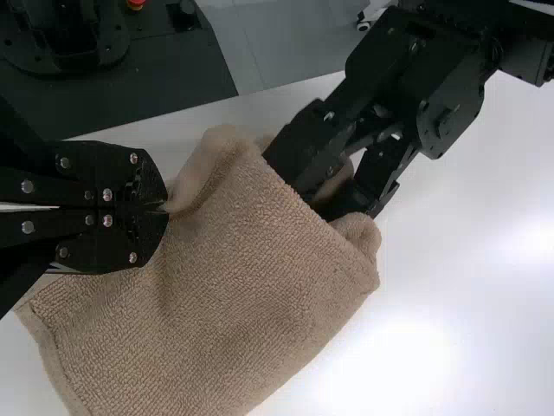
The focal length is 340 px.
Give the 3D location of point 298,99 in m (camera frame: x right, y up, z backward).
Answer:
(0.016, 0.099, -0.317)

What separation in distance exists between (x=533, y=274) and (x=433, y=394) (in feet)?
0.744

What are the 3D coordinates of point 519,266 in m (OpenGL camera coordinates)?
(0.311, -0.079, -0.439)

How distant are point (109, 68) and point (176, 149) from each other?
53.3 centimetres

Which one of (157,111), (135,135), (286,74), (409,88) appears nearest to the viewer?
(409,88)

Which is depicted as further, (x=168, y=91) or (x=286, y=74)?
(x=286, y=74)

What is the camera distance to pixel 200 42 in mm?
760

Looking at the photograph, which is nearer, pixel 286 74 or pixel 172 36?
pixel 172 36

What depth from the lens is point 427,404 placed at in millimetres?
353

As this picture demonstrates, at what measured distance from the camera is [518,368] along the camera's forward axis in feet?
1.378

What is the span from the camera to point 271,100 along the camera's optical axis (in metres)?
0.304

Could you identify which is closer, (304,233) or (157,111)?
(304,233)

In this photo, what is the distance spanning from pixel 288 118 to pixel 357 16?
1.321 metres

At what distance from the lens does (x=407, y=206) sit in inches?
14.35

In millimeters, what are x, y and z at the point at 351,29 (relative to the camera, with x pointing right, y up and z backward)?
(285, 719, -1381)

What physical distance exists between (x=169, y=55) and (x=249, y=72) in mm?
506

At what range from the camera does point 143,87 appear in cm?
69.9

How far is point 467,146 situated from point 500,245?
13.2 centimetres

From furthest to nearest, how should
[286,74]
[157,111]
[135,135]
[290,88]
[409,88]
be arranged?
[286,74] → [157,111] → [290,88] → [135,135] → [409,88]

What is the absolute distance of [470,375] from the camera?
384mm

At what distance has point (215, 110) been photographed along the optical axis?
0.281 meters

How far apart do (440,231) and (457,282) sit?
6.3 cm

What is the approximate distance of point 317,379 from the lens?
302mm
